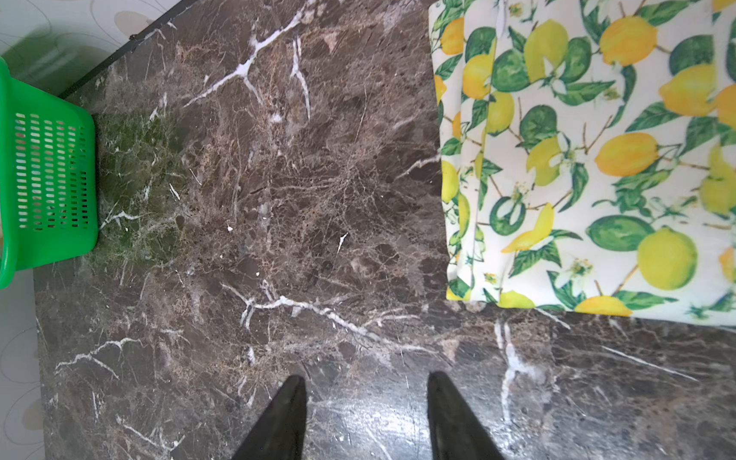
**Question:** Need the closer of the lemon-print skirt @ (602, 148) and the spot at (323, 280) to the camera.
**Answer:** Looks like the lemon-print skirt @ (602, 148).

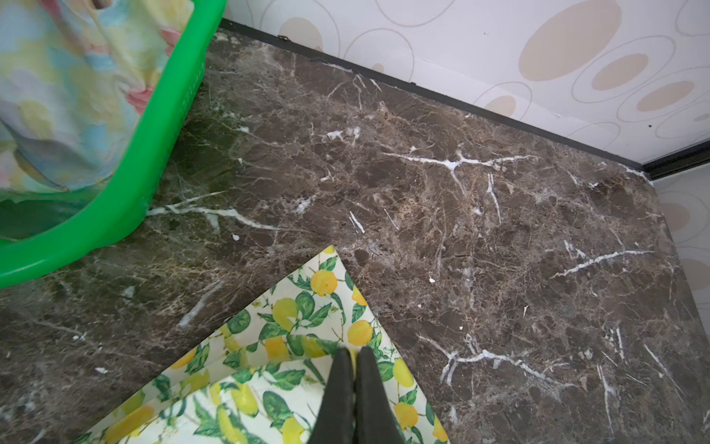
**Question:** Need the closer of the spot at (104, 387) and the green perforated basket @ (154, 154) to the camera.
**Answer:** Looks like the green perforated basket @ (154, 154).

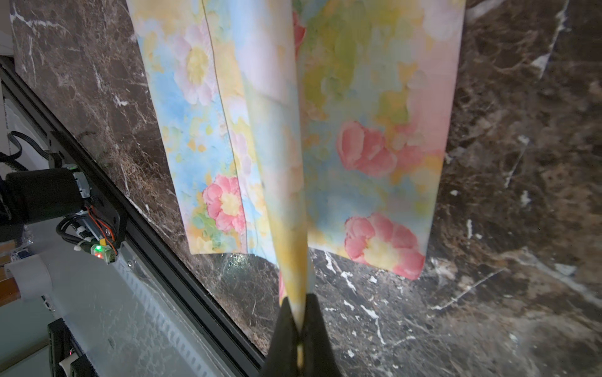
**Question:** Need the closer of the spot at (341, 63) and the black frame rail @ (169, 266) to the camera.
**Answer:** Looks like the spot at (341, 63).

